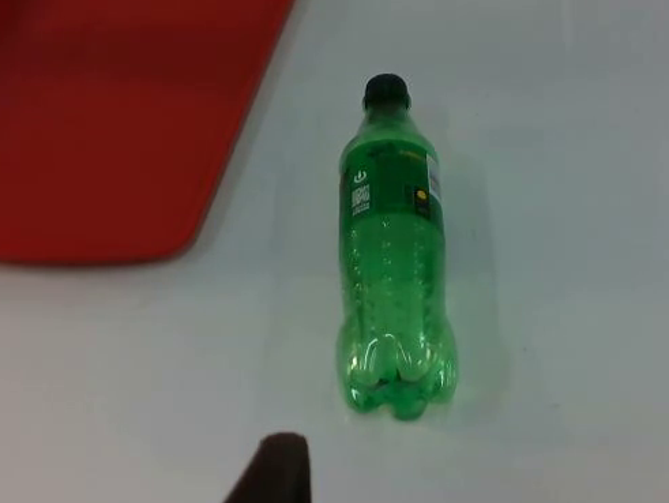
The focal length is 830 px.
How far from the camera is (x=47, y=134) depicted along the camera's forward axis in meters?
0.602

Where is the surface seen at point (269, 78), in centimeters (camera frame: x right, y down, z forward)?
(-4.9, -13.1, 63.0)

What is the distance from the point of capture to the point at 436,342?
1.394 feet

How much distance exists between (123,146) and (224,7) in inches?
6.85

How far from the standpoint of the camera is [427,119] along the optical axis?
1.923ft

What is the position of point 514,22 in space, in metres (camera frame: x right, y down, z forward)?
(0.140, -0.179, 0.651)

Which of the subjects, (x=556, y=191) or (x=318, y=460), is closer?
(x=318, y=460)

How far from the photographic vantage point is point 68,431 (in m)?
0.445

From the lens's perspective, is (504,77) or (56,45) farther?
(56,45)

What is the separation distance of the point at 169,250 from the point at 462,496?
0.230m

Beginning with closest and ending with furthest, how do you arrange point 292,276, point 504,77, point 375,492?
point 375,492
point 292,276
point 504,77

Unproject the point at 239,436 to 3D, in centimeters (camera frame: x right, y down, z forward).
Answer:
(-5.0, 9.7, 43.5)

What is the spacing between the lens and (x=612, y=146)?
554 mm

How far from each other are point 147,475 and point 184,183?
0.684 feet

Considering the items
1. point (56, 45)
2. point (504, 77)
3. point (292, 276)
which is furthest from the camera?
point (56, 45)

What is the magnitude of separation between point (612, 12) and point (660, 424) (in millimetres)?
360

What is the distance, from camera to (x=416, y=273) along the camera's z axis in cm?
43.3

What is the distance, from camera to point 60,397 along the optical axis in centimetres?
46.0

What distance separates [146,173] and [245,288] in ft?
0.412

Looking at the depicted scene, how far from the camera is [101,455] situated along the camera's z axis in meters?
0.434

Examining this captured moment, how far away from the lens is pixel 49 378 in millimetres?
468

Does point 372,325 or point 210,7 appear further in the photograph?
point 210,7

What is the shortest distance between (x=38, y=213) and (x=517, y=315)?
314mm
